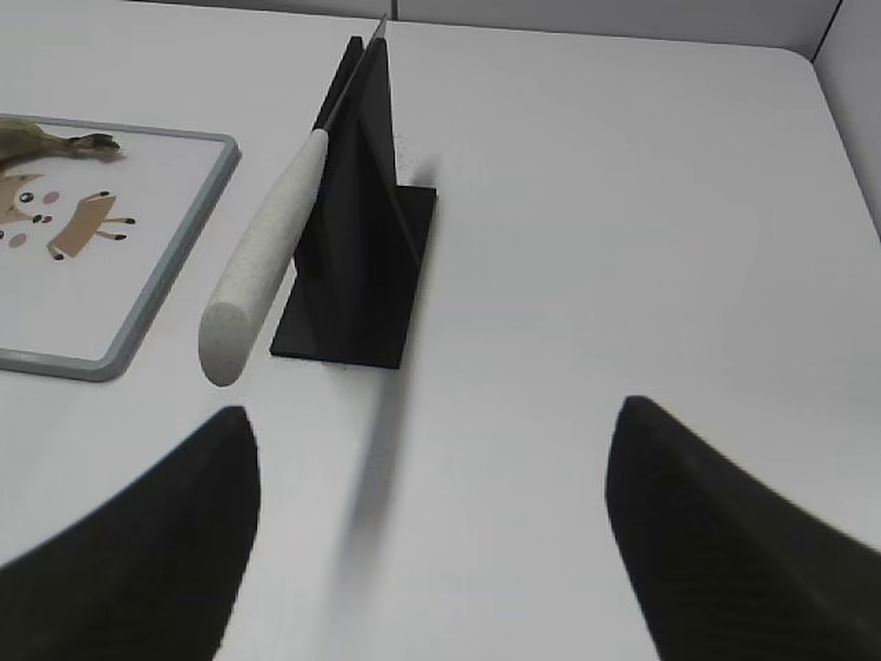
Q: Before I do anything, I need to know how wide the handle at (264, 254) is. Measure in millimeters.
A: about 20 mm
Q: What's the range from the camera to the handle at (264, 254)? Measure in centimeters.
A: about 25.5 cm
